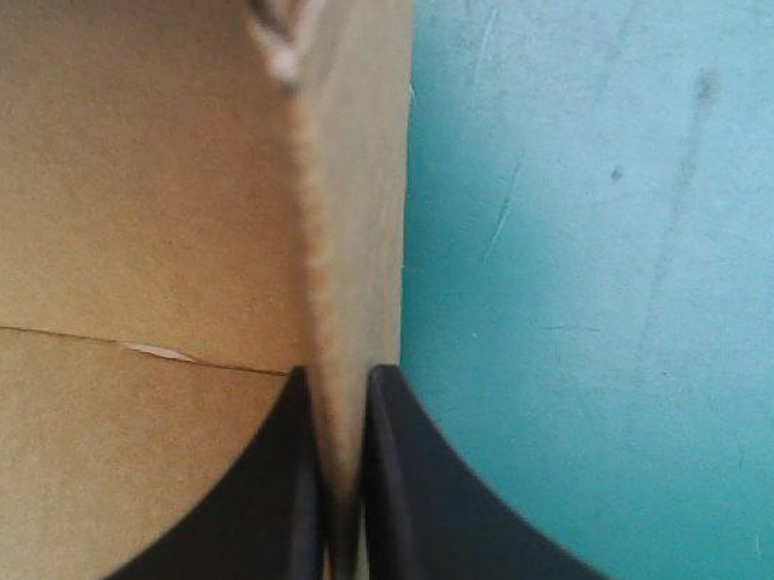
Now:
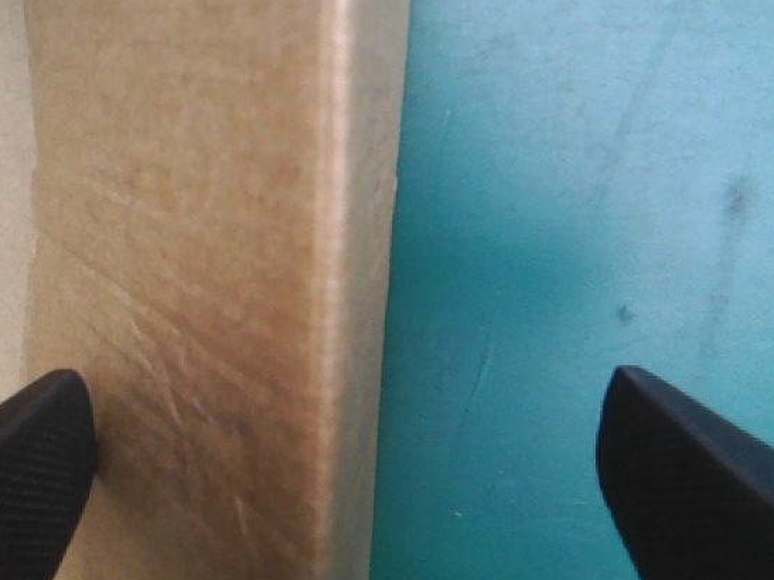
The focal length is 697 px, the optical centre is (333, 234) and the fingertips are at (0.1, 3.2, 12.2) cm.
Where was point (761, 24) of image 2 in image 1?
out of view
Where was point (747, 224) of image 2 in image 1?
[712, 107]
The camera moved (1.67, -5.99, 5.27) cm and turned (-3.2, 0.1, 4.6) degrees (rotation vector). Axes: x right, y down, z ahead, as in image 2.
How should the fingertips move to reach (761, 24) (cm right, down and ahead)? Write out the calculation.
Same point in image 1: out of view, so can't triangulate
Estimated depth ≈ 16.1 cm
Right of the camera = (x − centre x) × depth / focal length = (761 − 333) × 16.1 / 697 = 9.9 cm
Down from the camera = (y − centre y) × depth / focal length = (24 − 234) × 16.1 / 697 = -4.9 cm
Offset = (right, down, depth) − fingertips = (9.9, -4.9, 16.1) − (0.1, 3.2, 12.2) = (9.8, -8.1, 3.9) cm
Would closing now pinch that exact spot? no
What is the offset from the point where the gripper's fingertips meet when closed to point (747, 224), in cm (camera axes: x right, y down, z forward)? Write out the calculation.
Same point in image 1: (712, 107)
Lens distortion: small
Without the rotation = (712, 107) rotated by (3.2, -0.1, -4.6) degrees = (702, 36)
Disparity in y = 36 − 224 = -188 px
Pixels from centre = 36 − 234 = -198 px
Depth = (focal length × move down − pixels from centre × move ahead) / disparity = (697 × (-5.99) − (-198) × 5.27) / (-188) = (-4175.03 − (-1043.46)) / (-188) = -3131.57 / (-188) = 16.7 cm
Right of the camera = (x − centre x) × depth / focal length = (747 − 333) × 16.7 / 697 = 9.9 cm
Down from the camera = (y − centre y) × depth / focal length = (224 − 234) × 16.7 / 697 = -0.2 cm
Offset = (right, down, depth) − fingertips = (9.9, -0.2, 16.7) − (0.1, 3.2, 12.2) = (9.8, -3.4, 4.5) cm
Would closing now pinch that exact spot? no
